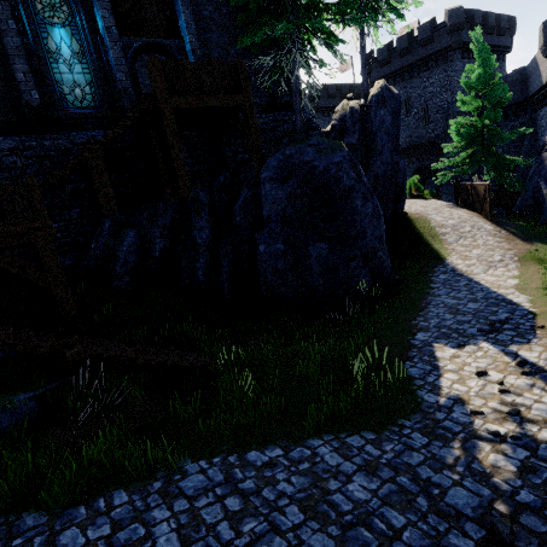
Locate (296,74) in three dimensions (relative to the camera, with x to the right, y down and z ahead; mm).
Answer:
(908, -7466, 14946)

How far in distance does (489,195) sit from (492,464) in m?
18.0

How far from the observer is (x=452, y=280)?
603 inches

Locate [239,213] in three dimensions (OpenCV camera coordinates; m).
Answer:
(-1.22, -2.21, 14.63)

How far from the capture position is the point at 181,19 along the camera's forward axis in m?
15.2

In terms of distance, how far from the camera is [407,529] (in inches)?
188

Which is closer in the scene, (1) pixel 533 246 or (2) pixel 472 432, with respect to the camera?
(2) pixel 472 432

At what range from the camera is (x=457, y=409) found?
285 inches

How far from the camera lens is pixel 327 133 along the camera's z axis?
19.2 metres

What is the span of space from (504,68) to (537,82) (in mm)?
15636

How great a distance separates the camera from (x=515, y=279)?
13.9 meters

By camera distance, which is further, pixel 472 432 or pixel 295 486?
pixel 472 432

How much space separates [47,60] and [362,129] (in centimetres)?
1252

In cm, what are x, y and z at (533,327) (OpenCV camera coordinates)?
(688, 145, 989)

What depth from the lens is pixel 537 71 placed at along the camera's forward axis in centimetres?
2864

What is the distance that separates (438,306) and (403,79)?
3675 centimetres

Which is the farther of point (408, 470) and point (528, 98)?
point (528, 98)

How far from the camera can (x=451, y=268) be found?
16.7 metres

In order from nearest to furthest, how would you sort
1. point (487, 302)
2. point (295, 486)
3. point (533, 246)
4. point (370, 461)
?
point (295, 486) < point (370, 461) < point (487, 302) < point (533, 246)

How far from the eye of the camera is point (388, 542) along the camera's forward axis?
15.1ft

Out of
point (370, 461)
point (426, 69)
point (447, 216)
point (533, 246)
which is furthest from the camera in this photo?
point (426, 69)

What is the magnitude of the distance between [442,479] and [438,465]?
34cm

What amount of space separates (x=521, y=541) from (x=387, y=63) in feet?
151
